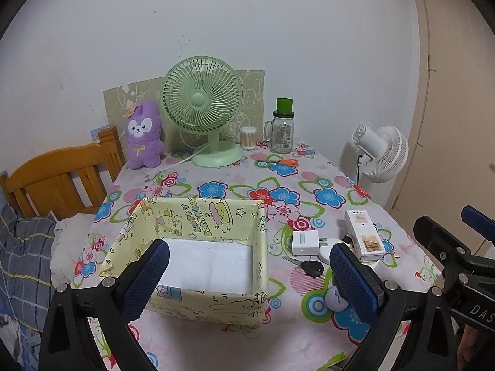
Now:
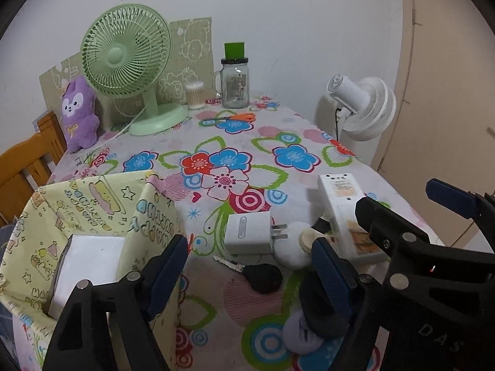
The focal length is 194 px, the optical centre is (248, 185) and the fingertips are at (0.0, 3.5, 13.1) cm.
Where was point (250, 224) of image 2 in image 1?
[306, 236]
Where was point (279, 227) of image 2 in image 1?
[322, 239]
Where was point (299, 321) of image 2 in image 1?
[335, 292]
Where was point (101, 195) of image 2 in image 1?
[218, 211]
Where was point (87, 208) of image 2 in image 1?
[198, 219]
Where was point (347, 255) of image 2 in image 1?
[361, 254]
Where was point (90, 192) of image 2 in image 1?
[208, 208]
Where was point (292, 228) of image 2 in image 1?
[329, 240]
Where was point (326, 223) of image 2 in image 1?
[349, 238]
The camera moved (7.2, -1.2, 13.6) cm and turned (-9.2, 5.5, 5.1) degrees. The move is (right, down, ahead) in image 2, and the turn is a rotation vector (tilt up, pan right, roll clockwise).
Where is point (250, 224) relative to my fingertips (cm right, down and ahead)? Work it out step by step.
In image 1: (306, 236)
Lens distortion: too large to triangulate
Estimated depth ~ 19.2 cm
Right of the camera = (x - centre x) * depth / focal length = (250 - 248) * 19.2 / 194 = 0.2 cm
Down from the camera = (y - centre y) * depth / focal length = (224 - 185) * 19.2 / 194 = 3.9 cm
From the fingertips = (right, down, depth) - fingertips = (0.2, 3.9, 19.2) - (0.0, 3.5, 13.1) = (0.2, 0.4, 6.1) cm
Between the fingers? no
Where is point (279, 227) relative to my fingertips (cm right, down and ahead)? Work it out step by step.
In image 1: (322, 239)
Lens distortion: too large to triangulate
Estimated depth ~ 19.8 cm
Right of the camera = (x - centre x) * depth / focal length = (279 - 248) * 19.8 / 194 = 3.2 cm
Down from the camera = (y - centre y) * depth / focal length = (227 - 185) * 19.8 / 194 = 4.3 cm
From the fingertips = (right, down, depth) - fingertips = (3.2, 4.3, 19.8) - (0.0, 3.5, 13.1) = (3.2, 0.8, 6.7) cm
Between the fingers? no
